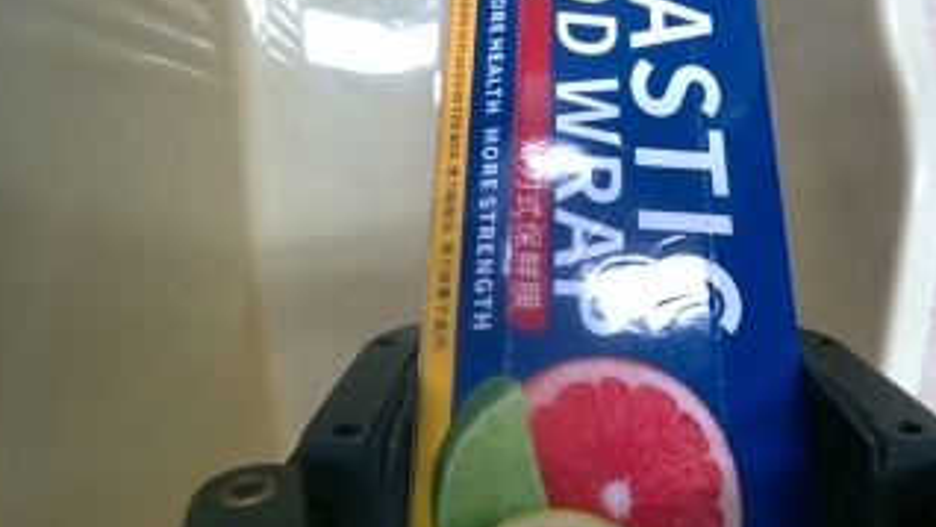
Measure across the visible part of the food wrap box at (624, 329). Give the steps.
True span ≈ 5.2 cm
Endpoints: (425, 329), (796, 329)
Span in pixels = 796 − 425 = 371 px
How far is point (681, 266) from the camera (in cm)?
9.1
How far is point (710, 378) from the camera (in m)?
0.086
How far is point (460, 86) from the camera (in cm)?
9.9
